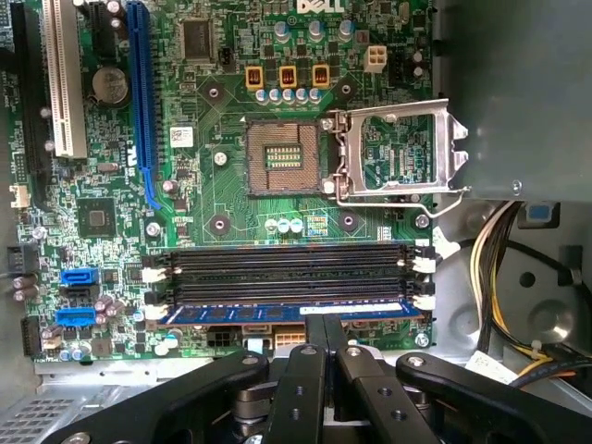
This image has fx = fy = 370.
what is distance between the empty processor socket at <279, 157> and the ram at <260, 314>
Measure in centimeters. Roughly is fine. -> About 9 cm apart.
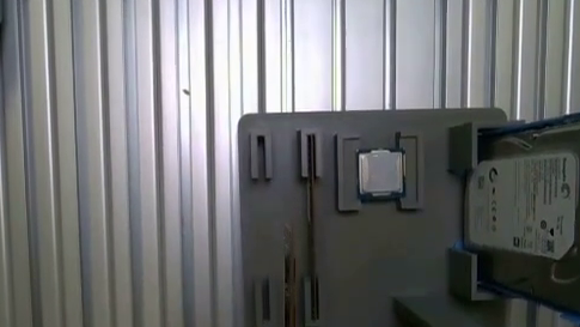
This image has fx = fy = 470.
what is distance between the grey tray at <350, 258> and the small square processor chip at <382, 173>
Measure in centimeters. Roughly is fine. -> About 7 cm apart.
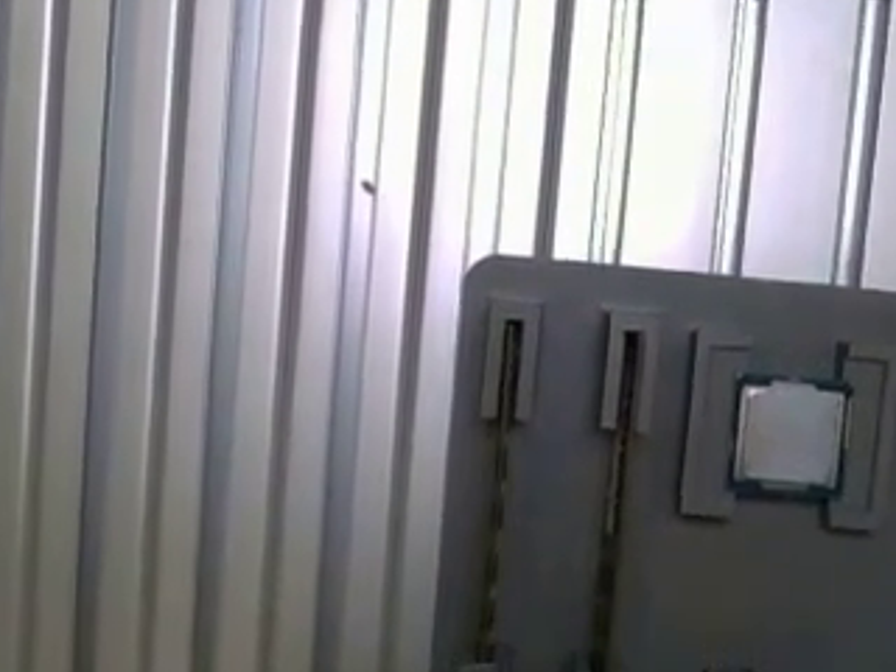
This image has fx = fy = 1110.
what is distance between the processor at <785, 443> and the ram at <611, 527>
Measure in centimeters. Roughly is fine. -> About 6 cm apart.
